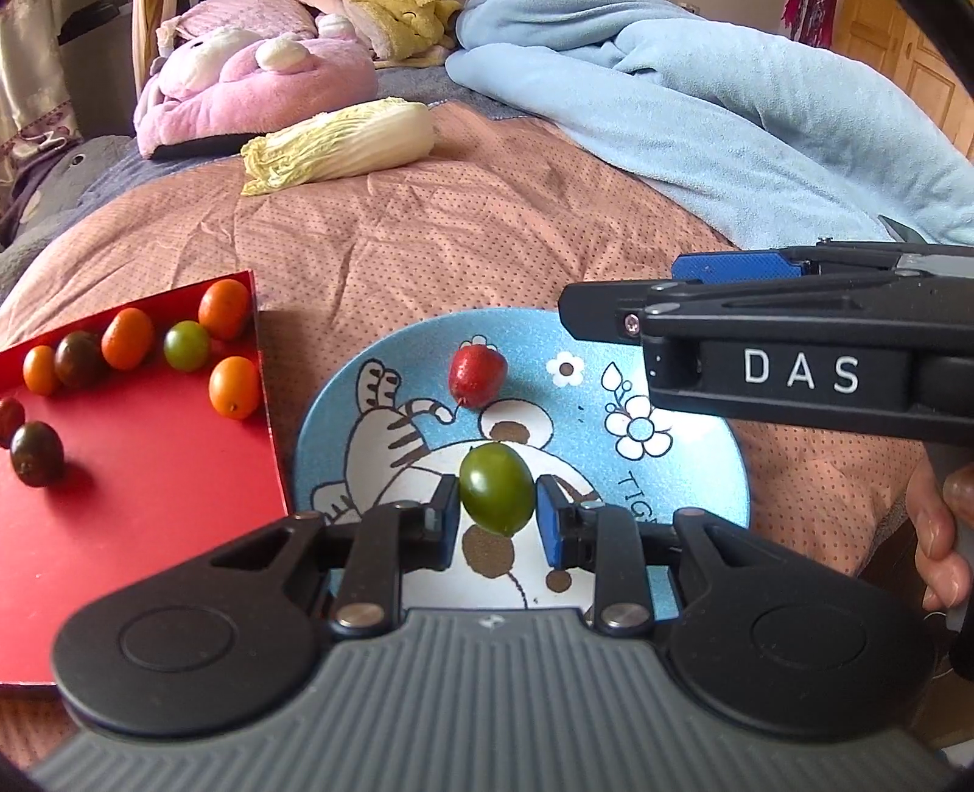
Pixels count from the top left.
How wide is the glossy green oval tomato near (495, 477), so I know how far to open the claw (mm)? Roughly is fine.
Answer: 24 mm
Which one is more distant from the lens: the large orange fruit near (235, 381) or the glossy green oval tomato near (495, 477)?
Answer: The large orange fruit
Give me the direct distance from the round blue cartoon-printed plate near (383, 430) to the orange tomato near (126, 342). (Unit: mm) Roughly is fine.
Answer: 177 mm
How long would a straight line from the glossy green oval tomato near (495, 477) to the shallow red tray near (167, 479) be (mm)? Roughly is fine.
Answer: 171 mm
